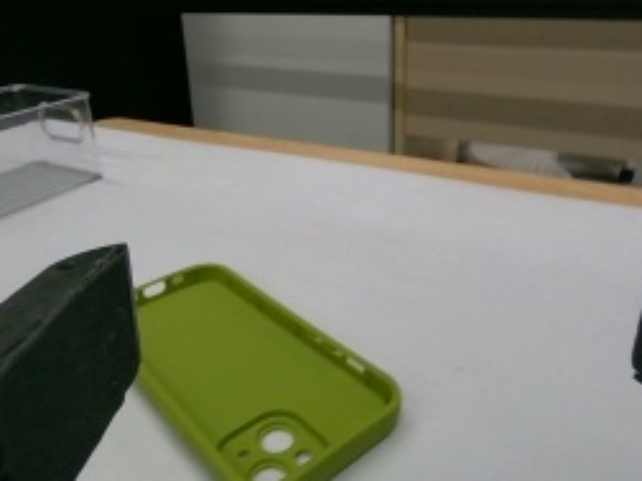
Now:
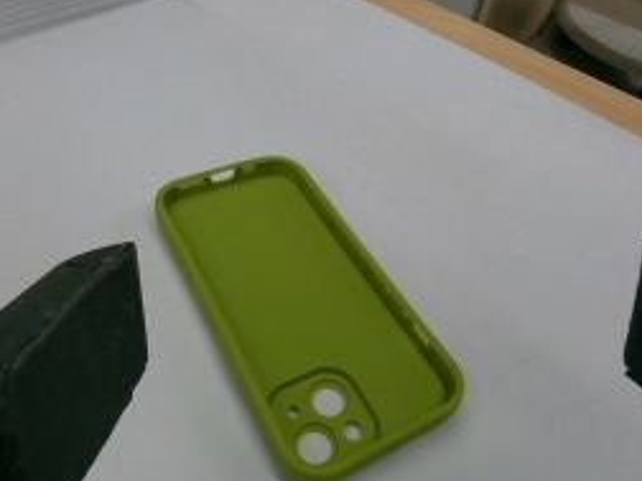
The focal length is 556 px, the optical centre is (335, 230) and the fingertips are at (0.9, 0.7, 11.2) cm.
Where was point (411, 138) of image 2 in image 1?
[325, 232]
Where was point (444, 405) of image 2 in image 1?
[384, 410]
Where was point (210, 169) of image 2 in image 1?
[142, 284]
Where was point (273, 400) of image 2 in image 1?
[223, 448]
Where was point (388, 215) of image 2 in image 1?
[313, 288]
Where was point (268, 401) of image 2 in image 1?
[218, 449]
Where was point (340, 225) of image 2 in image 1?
[268, 303]
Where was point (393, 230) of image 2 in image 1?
[319, 298]
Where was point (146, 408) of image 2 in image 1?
out of view
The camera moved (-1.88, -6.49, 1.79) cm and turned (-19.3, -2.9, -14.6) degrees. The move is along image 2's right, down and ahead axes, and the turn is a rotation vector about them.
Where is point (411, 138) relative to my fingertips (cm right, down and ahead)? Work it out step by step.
Same point in image 1: (325, 232)
Lens distortion: small
Corrected for the turn = (325, 232) rotated by (19.3, 2.9, 14.6) degrees = (378, 41)
Disparity in y = 41 - 138 = -97 px
Pixels from centre = 41 - 230 = -189 px
Depth = (focal length · move down - pixels from centre · move ahead) / disparity = (556 · (-6.49) - (-189) · 1.79) / (-97) = (-3608.44 - (-338.31)) / (-97) = -3270.13 / (-97) = 33.7 cm
Right of the camera = (x - centre x) · depth / focal length = (411 - 335) · 33.7 / 556 = 4.6 cm
Down from the camera = (y - centre y) · depth / focal length = (138 - 230) · 33.7 / 556 = -5.6 cm
Offset = (right, down, depth) - fingertips = (4.6, -5.6, 33.7) - (0.9, 0.7, 11.2) = (3.7, -6.3, 22.5) cm
If I closed now, would that point be between the fingertips? no
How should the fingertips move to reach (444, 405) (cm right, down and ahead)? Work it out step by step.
Same point in image 1: (384, 410)
Lens distortion: small
Corrected for the turn = (384, 410) rotated by (19.3, 2.9, 14.6) degrees = (388, 229)
Disparity in y = 229 - 405 = -176 px
Pixels from centre = 229 - 230 = -1 px
Depth = (focal length · move down - pixels from centre · move ahead) / disparity = (556 · (-6.49) - (-1) · 1.79) / (-176) = (-3608.44 - (-1.79)) / (-176) = -3606.65 / (-176) = 20.5 cm
Right of the camera = (x - centre x) · depth / focal length = (444 - 335) · 20.5 / 556 = 4.0 cm
Down from the camera = (y - centre y) · depth / focal length = (405 - 230) · 20.5 / 556 = 6.5 cm
Offset = (right, down, depth) - fingertips = (4.0, 6.5, 20.5) - (0.9, 0.7, 11.2) = (3.1, 5.8, 9.3) cm
If I closed now, would that point be between the fingertips? no
